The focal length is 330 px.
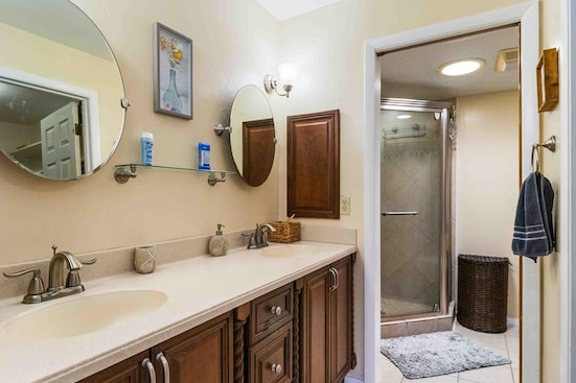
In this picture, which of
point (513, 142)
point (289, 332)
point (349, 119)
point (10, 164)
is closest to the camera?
point (10, 164)

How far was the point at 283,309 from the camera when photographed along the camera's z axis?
135cm

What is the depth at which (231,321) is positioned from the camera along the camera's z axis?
1057mm

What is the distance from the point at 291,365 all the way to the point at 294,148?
138 centimetres

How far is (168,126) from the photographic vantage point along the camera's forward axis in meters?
1.54

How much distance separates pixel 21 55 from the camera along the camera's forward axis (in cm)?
103

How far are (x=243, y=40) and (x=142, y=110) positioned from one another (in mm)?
924

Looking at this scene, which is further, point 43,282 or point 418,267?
point 418,267

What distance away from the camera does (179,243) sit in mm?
1549

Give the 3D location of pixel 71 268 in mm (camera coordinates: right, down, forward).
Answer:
(-698, 250, 1024)

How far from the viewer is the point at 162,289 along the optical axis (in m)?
1.10

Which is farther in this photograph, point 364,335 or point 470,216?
point 470,216

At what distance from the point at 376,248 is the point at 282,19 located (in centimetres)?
171

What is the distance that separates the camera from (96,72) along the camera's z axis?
124 centimetres

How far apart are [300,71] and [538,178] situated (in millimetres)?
1537

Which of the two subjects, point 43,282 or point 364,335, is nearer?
point 43,282

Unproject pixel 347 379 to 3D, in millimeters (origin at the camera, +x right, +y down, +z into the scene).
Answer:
(378, 1203, 2066)

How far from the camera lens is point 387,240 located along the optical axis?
3124 millimetres

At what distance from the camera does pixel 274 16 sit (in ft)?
7.61

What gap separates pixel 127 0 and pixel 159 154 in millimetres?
646

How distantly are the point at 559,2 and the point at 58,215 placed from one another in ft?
6.18

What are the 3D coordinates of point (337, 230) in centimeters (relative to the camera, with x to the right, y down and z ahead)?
(31, 25, 212)

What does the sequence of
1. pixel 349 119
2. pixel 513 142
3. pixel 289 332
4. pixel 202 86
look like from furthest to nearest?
pixel 513 142 > pixel 349 119 > pixel 202 86 > pixel 289 332
